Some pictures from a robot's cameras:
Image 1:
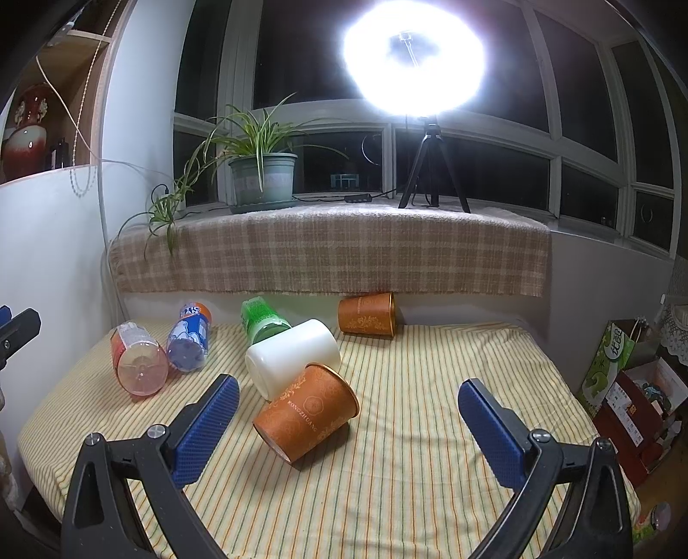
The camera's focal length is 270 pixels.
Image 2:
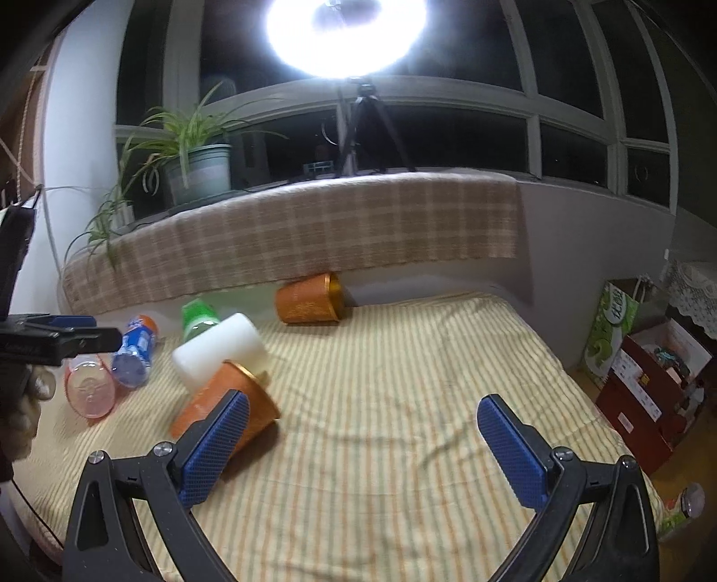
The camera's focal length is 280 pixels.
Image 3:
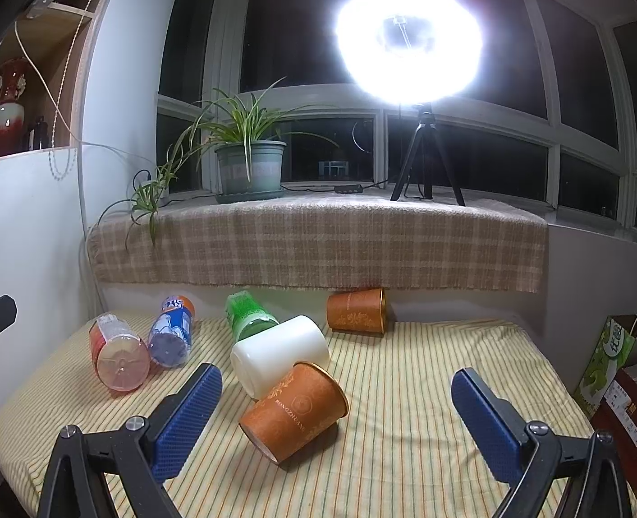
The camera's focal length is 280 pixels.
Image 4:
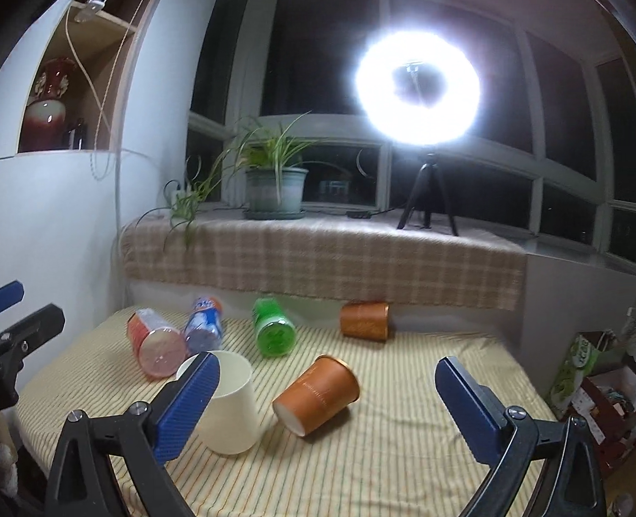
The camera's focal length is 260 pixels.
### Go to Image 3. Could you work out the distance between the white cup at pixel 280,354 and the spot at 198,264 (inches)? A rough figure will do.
approx. 10 inches

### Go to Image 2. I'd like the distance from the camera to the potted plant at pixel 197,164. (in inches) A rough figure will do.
approx. 15 inches

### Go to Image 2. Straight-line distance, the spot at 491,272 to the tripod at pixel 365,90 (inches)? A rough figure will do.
approx. 15 inches

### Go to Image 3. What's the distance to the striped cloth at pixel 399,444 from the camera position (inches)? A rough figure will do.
approx. 8 inches

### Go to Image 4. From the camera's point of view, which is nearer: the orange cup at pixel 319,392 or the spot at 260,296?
the orange cup at pixel 319,392

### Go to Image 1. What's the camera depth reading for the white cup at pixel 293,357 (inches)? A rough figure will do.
approx. 11 inches

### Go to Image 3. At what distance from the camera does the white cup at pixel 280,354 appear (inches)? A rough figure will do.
approx. 11 inches

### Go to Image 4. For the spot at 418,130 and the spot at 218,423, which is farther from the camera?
the spot at 418,130

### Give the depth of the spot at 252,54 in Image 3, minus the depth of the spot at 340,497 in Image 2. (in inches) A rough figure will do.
33 inches

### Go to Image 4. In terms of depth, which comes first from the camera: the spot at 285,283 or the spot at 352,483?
the spot at 352,483

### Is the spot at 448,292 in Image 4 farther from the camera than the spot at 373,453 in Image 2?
yes

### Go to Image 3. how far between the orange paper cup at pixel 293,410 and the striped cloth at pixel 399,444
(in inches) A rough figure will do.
approx. 4 inches

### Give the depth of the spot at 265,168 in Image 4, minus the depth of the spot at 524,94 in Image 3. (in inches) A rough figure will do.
-15 inches

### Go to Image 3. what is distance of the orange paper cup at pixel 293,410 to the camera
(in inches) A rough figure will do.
approx. 8 inches

